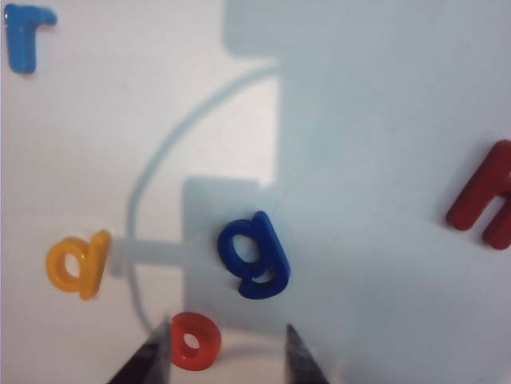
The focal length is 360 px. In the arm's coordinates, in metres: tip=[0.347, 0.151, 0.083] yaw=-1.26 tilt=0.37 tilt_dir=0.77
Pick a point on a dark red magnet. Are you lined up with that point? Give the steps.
Dark red magnet: at (490, 182)
Where the gripper would land: (257, 263)
Offset right in the picture ≈ 0.076 m
Offset up in the picture ≈ 0.036 m
Picture right, in the arm's axes = (cos(yaw), sin(yaw)) = (cos(-1.26), sin(-1.26)) = (0.306, -0.952)
Picture up, in the arm's axes = (-sin(yaw), cos(yaw)) = (0.952, 0.306)
Move = offset right · picture right + offset up · picture up = 0.076 · (0.306, -0.952) + 0.036 · (0.952, 0.306) = (0.058, -0.061) m
New position = tip + move = (0.347, 0.151) + (0.058, -0.061) = (0.405, 0.090) m
Length of the move = √(0.058² + (-0.061)²) = 0.084 m
Lined up (within 0.02 m)? 0.084 ≥ 0.02, so no
